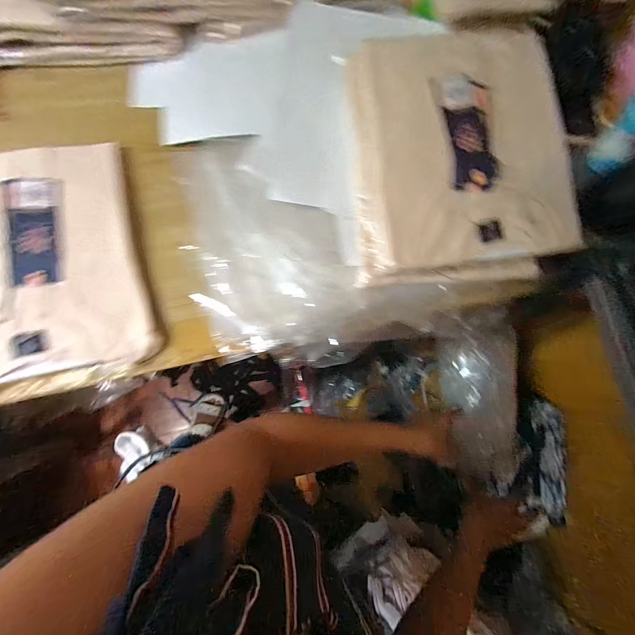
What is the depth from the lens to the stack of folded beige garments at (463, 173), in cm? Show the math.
Edges: (468, 32), (468, 278)
Actual size across the line of sight ≈ 27.2 cm
Size in the image = 278 - 32 = 246 px
Focal length ≈ 310 px
Depth = focal length × actual size / size in the image = 310 × 27.2 / 246 = 34.3 cm
